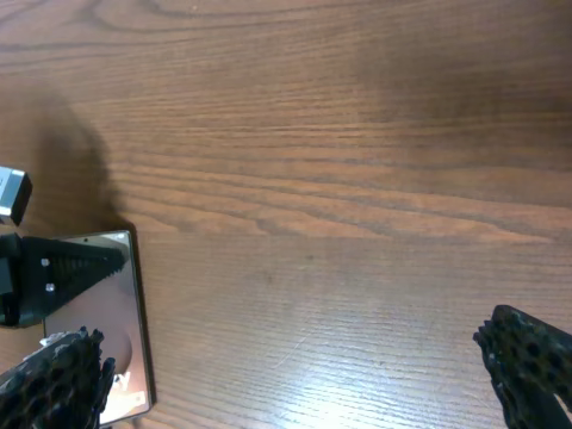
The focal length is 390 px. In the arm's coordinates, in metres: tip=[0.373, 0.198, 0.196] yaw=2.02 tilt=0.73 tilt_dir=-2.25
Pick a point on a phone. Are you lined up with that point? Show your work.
Phone: pixel (105, 309)
Going straight down, the gripper lands at: (379, 317)
Gap right in the picture ≈ -0.246 m
Gap up in the picture ≈ 0.002 m
Picture right, in the arm's axes = (cos(yaw), sin(yaw)) = (cos(2.02), sin(2.02)) = (-0.434, 0.901)
Picture up, in the arm's axes = (-sin(yaw), cos(yaw)) = (-0.901, -0.434)
Move = gap right * picture right + gap up * picture up = -0.246 * (-0.434, 0.901) + 0.002 * (-0.901, -0.434) = (0.105, -0.223) m
New position = tip + move = (0.373, 0.198) + (0.105, -0.223) = (0.478, -0.025) m
Length of the move = sqrt(0.105^2 + (-0.223)^2) = 0.246 m
Lined up (within 0.02 m)? 0.246 >= 0.02, so no
